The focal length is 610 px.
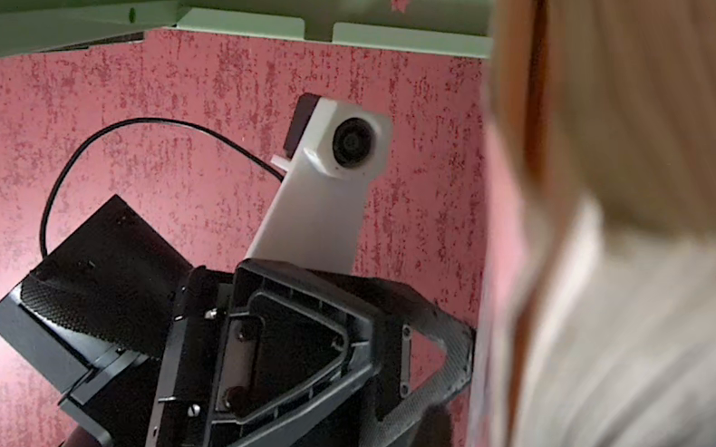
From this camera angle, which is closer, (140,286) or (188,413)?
(188,413)

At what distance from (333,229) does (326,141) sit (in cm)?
3.7

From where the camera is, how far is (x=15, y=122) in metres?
0.67

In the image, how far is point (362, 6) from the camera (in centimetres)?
27.0

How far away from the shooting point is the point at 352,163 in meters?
0.28

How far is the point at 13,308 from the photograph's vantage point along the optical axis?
13.13 inches

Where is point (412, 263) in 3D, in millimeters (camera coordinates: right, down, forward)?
(65, 36, 690)

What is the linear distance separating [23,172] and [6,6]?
57.2 cm

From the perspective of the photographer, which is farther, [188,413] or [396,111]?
[396,111]

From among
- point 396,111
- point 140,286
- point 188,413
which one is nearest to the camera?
point 188,413

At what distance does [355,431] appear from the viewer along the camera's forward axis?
26.4cm

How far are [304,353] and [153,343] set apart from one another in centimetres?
10.5

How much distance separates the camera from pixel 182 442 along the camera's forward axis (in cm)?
25.4

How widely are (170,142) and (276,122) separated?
0.345ft

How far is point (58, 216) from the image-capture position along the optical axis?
69.5 cm

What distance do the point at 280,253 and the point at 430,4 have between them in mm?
121

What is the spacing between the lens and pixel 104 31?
0.647ft

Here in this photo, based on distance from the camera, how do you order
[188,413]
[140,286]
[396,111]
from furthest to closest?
[396,111] > [140,286] > [188,413]

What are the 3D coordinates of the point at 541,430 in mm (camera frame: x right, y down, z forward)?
(22, 22, 76)

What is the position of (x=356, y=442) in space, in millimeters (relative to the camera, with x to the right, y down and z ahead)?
(3, 76, 264)

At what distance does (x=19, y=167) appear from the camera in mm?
681
